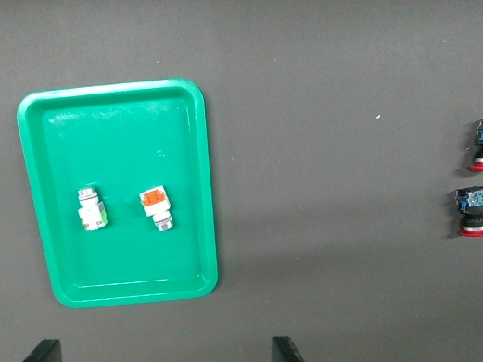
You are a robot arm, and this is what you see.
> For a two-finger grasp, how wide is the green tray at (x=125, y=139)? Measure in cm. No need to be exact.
Close to 26 cm.
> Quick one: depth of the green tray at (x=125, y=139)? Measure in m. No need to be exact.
0.54 m or so.
